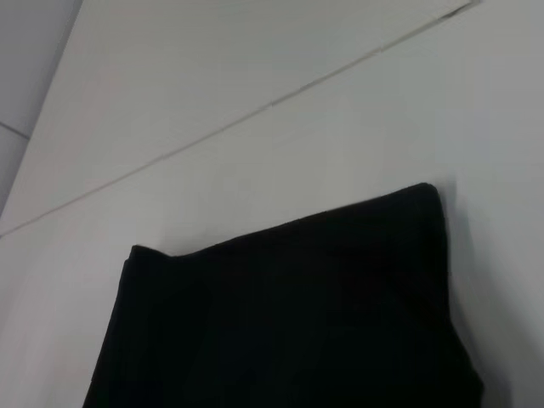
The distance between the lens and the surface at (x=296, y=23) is 424 mm.
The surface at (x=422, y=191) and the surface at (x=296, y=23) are 223 mm apart.
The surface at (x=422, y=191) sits 262 mm from the camera.
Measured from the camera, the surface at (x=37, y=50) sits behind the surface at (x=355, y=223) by 605 mm.
